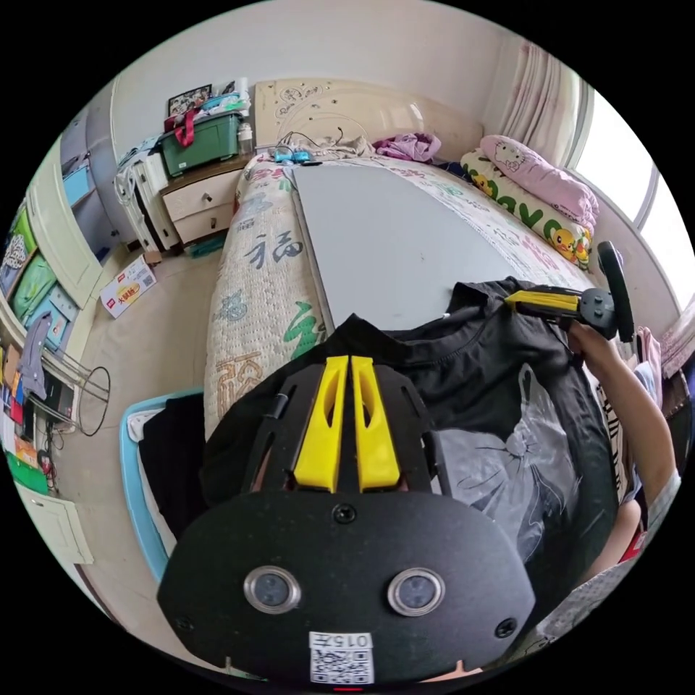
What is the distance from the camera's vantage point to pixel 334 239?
0.295m

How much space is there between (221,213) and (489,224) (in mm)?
1184

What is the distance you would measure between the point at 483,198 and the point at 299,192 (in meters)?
0.912

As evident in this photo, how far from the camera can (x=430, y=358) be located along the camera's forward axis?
0.190 meters

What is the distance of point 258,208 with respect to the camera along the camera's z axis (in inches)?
15.24

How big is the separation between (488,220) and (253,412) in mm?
806

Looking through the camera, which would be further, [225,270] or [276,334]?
[225,270]

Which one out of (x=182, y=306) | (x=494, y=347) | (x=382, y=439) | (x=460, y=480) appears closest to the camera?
(x=382, y=439)

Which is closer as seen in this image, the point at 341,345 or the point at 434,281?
the point at 341,345

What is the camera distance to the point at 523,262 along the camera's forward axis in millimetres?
373

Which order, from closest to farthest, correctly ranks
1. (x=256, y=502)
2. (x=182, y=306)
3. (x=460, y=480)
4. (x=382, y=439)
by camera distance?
1. (x=256, y=502)
2. (x=382, y=439)
3. (x=460, y=480)
4. (x=182, y=306)

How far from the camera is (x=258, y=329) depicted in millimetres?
223

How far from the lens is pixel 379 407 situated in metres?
0.085

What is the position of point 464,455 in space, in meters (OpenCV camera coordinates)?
(0.104, 0.093, 0.154)

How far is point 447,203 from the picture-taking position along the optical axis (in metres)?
0.504

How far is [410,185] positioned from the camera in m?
0.543

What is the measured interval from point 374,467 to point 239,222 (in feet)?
1.705

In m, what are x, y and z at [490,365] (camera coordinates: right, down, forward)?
(0.160, 0.015, 0.200)

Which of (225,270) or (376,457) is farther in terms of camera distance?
(225,270)

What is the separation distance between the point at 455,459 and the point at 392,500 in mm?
143

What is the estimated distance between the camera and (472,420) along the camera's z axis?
0.173m

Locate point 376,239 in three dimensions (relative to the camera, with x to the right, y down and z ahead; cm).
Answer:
(4.4, -18.8, 30.6)

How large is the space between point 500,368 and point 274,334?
10.43 inches
